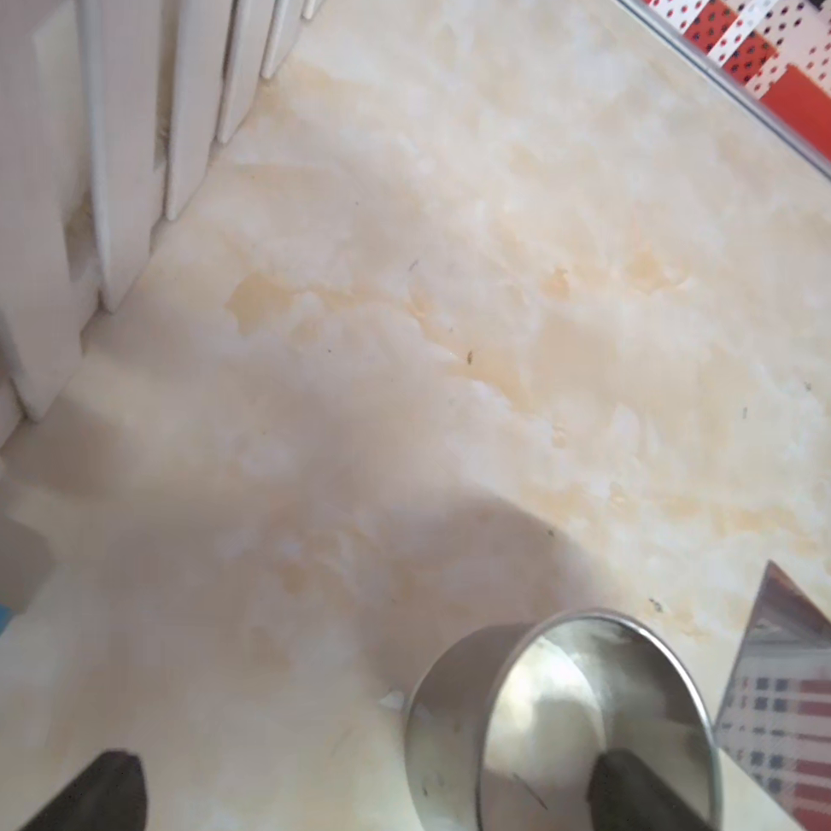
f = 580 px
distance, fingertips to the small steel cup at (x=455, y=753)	4 cm
